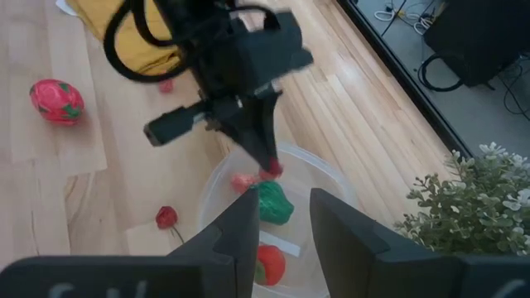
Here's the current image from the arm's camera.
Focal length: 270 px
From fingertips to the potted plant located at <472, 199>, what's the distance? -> 215 millimeters.
